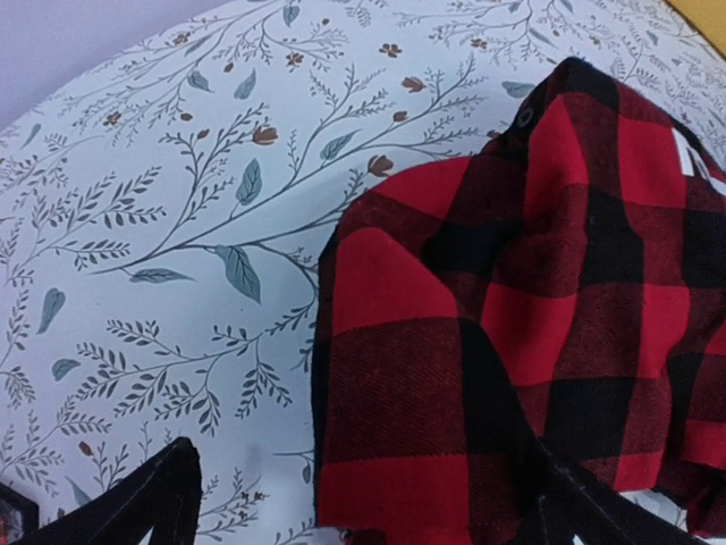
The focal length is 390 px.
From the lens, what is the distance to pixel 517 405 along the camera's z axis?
103 millimetres

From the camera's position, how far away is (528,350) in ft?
0.42

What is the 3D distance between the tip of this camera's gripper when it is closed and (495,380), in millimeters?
43

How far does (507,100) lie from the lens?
0.24 m

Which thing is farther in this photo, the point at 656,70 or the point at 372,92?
the point at 656,70

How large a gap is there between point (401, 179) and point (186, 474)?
0.462 ft

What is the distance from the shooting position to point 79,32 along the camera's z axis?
0.23 m

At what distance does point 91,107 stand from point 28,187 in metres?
0.08

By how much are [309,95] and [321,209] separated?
8.7 cm

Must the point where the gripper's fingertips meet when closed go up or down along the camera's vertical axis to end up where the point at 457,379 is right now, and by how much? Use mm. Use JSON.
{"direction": "up", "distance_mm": 22}

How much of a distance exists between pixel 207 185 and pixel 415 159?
124 mm

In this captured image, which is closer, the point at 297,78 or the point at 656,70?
the point at 297,78

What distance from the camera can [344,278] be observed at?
128 millimetres

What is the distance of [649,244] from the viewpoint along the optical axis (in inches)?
5.06

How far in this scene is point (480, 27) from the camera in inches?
10.66

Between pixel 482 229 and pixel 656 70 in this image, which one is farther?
pixel 656 70

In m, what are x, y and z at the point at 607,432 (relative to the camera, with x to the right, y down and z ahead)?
(0.104, 0.069, 0.130)

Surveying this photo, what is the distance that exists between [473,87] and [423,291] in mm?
197

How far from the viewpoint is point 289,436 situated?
0.17m

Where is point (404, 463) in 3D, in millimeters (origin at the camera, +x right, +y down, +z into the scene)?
(11, 47, 84)

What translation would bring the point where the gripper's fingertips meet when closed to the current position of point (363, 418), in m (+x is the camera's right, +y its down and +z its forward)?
(0.001, -0.013, 0.001)

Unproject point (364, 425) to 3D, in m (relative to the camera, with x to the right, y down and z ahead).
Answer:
(0.001, 0.040, 0.093)

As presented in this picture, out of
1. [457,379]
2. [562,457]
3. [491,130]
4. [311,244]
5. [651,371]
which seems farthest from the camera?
[491,130]

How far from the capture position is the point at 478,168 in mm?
167

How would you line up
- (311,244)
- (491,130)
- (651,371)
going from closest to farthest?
(651,371) → (311,244) → (491,130)

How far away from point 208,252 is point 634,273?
20.3cm

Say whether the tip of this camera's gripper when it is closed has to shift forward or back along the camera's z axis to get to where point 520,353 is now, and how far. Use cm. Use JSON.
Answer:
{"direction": "forward", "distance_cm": 3.7}
